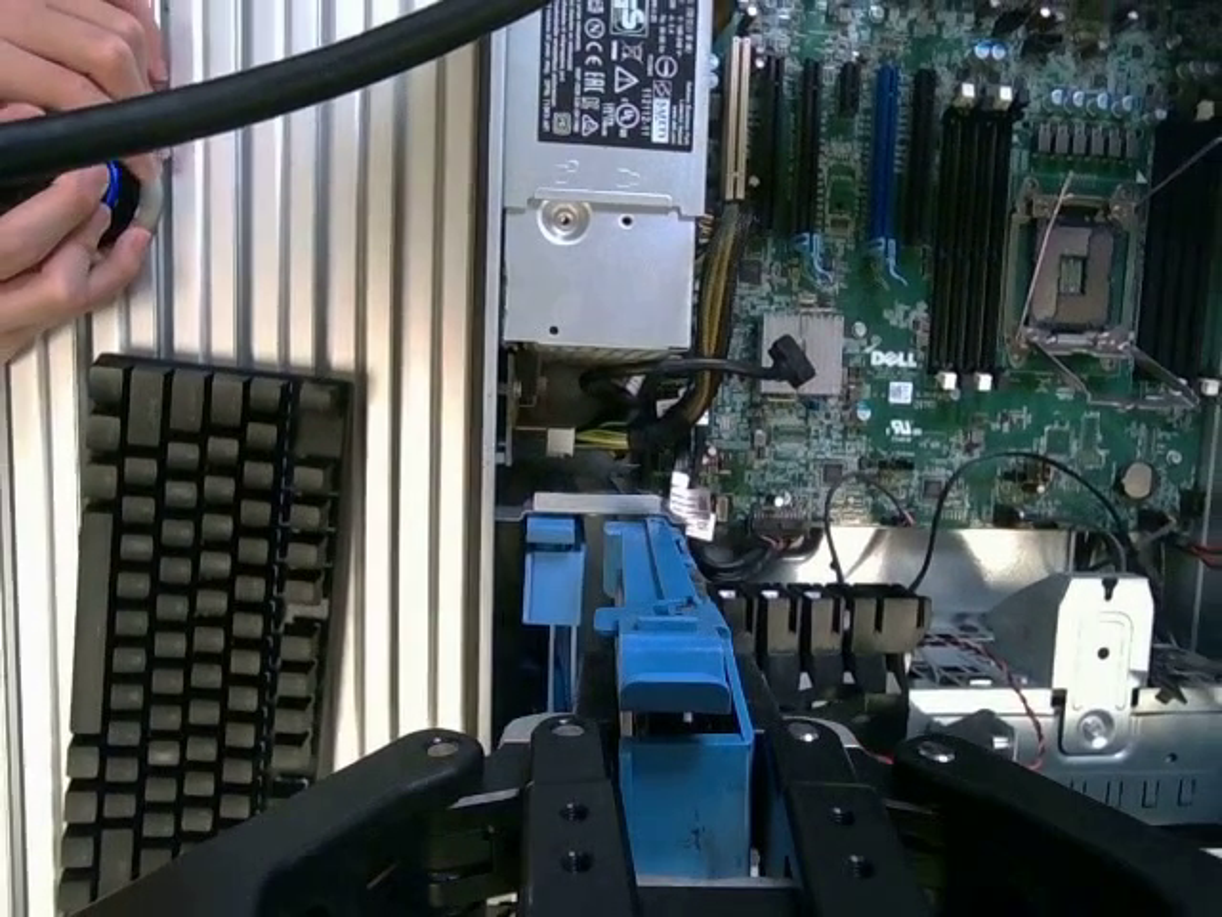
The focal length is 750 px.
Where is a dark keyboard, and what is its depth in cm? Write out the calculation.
Position in the image: (214, 467)
Opposite edges: (77, 633), (324, 655)
Apparent span = √((324 − 77)² + (655 − 633)²) = 248 px
True span ≈ 12.1 cm
Depth = focal length × true span / apparent span = 750 × 12.1 / 248 = 36.6 cm
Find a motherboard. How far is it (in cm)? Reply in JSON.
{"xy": [982, 180], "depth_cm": 40.5}
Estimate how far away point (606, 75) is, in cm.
24.1
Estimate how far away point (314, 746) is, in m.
0.398
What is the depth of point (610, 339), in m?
0.251
